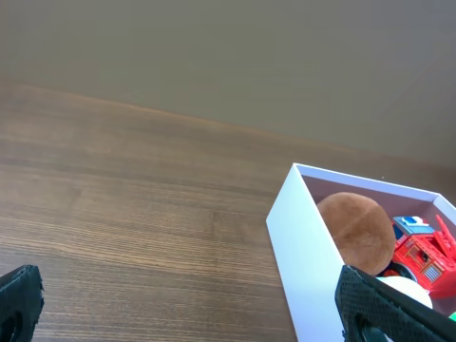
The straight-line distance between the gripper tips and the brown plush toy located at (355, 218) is 0.28 metres.
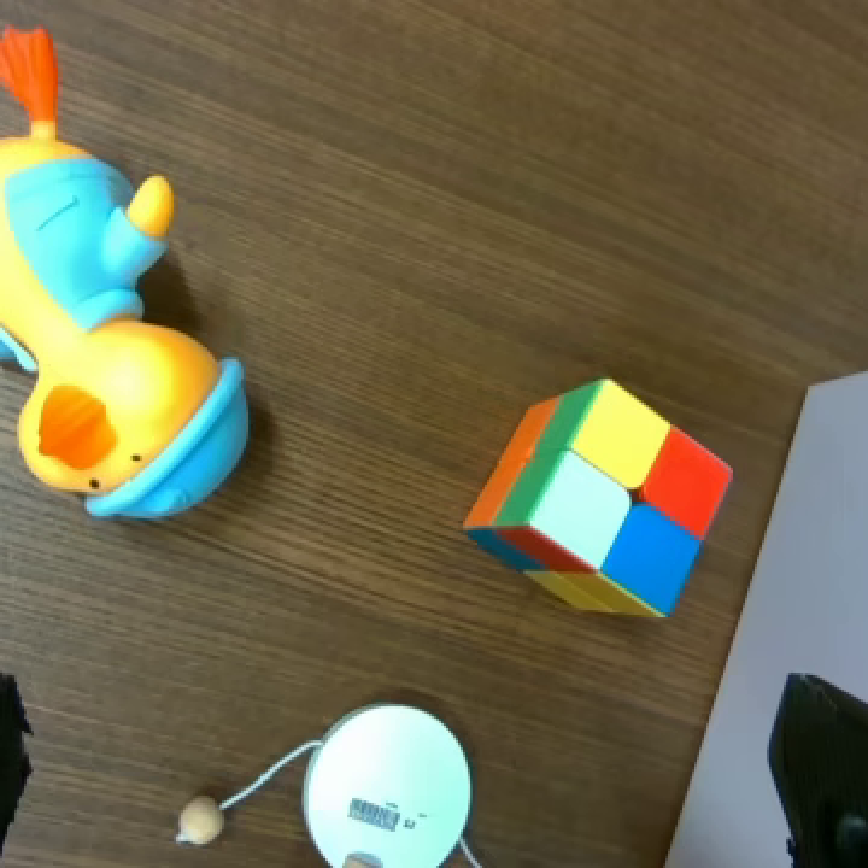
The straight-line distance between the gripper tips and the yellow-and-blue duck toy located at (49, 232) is 0.15 metres.
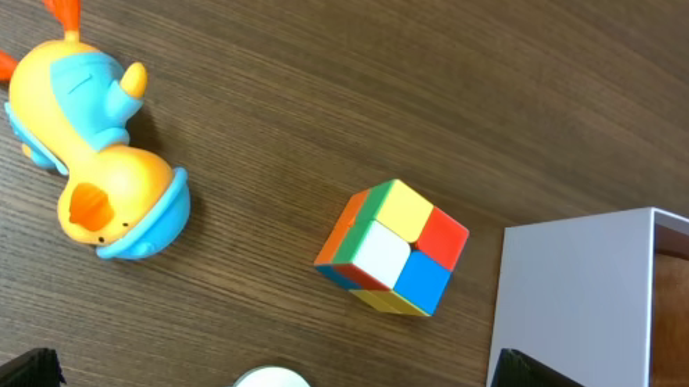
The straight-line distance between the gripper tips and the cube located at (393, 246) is 0.13 metres.
